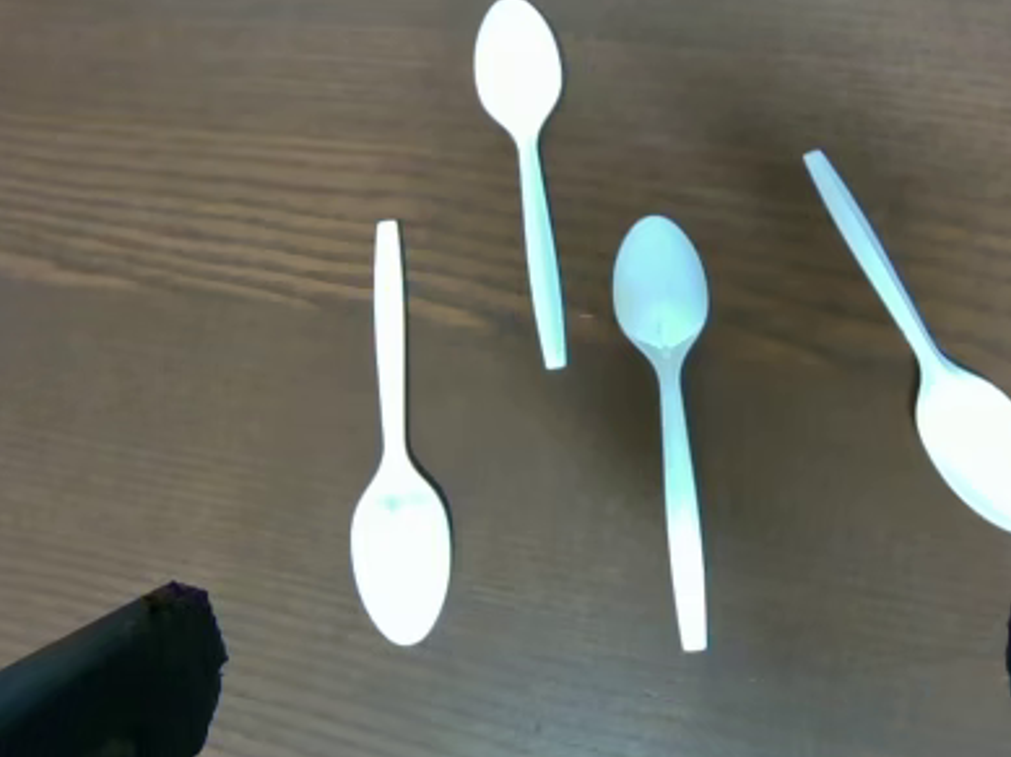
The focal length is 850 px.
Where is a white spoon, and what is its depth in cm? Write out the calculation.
Location: (398, 529)
Edge pixels: (401, 253), (401, 643)
Size in pixels = 643 - 253 = 390 px
Actual size ≈ 15.5 cm
Depth = focal length · actual size / size in pixels = 850 · 15.5 / 390 = 33.8 cm
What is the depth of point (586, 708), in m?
0.292
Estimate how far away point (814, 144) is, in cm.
35.5
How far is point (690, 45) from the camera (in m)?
0.377
